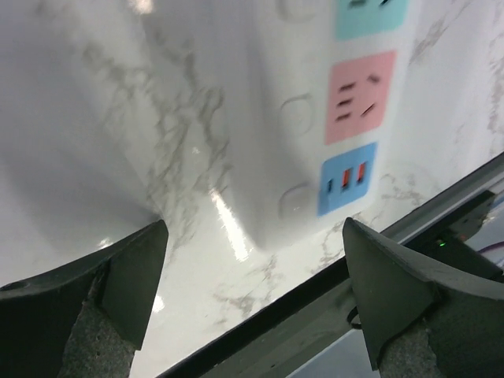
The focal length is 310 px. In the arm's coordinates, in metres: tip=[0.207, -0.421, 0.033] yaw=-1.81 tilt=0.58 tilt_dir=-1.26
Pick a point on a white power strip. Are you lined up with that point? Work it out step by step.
White power strip: at (312, 72)
Going straight down, the gripper lands at: (253, 229)
Offset right in the image ~ 0.020 m
Offset up in the image ~ 0.072 m
Image right, in the arm's axes = (cos(yaw), sin(yaw)) = (cos(-1.81), sin(-1.81)) = (-0.237, -0.972)
Image up, in the arm's axes = (-sin(yaw), cos(yaw)) = (0.972, -0.237)
Move = offset right * image right + offset up * image up = 0.020 * (-0.237, -0.972) + 0.072 * (0.972, -0.237) = (0.065, -0.037) m
Goal = tip + move = (0.207, -0.421) + (0.065, -0.037) = (0.272, -0.458) m
Distance to move = sqrt(0.065**2 + (-0.037)**2) = 0.075 m
Lined up (within 0.02 m)? 0.075 >= 0.02, so no
